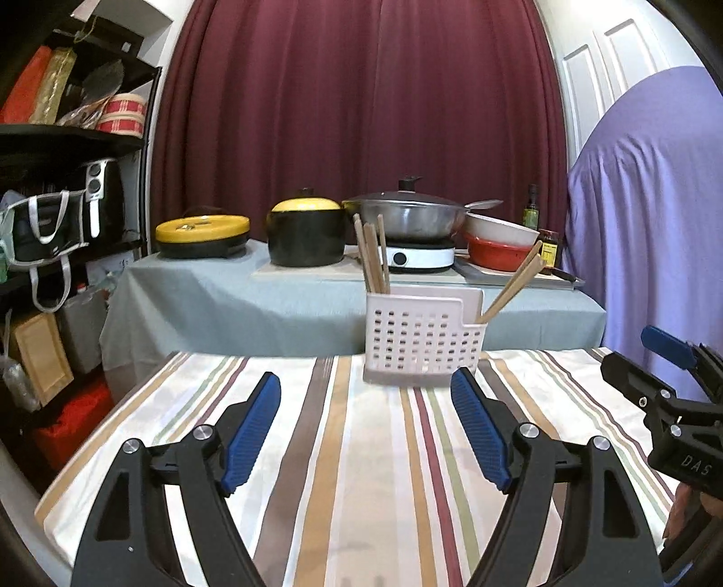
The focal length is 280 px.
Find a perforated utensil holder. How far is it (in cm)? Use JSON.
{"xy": [423, 333], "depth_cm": 39.1}
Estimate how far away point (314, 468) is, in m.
0.259
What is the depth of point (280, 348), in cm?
57.3
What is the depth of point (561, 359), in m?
0.473
